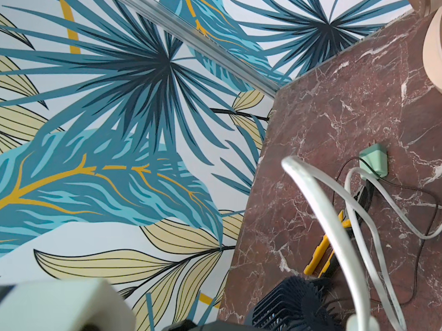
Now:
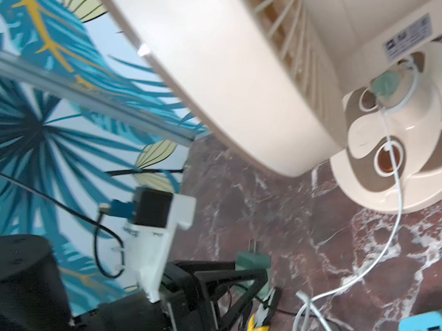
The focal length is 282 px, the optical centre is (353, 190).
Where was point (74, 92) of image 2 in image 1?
[192, 37]
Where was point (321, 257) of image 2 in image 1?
[411, 154]
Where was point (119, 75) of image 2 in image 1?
[231, 18]
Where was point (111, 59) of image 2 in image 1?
[228, 1]
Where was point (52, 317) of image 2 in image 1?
moved
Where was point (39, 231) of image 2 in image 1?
[162, 147]
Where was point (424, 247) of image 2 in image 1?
out of view
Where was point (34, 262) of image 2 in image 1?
moved
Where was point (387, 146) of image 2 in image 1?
out of view
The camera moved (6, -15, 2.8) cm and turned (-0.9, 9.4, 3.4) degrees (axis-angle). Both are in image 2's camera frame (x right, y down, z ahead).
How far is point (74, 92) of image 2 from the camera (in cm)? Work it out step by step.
In image 1: (192, 37)
Lens distortion: small, but non-square pixels can throw off triangulation
Depth by eye ≈ 60.3 cm
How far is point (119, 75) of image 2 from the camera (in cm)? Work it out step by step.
In image 1: (231, 18)
Lens distortion: small, but non-square pixels can throw off triangulation
Depth by eye ≈ 57.0 cm
